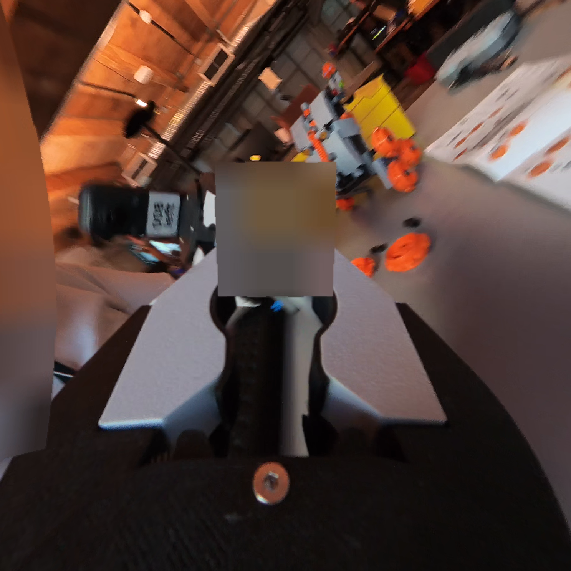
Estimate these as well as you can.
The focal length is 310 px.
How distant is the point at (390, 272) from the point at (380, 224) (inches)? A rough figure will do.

4in

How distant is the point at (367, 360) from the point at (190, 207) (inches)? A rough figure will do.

9in

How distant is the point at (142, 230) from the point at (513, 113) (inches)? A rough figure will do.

14in

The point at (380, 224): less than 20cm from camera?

No

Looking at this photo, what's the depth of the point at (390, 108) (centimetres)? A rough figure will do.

46cm

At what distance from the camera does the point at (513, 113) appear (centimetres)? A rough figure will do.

28cm

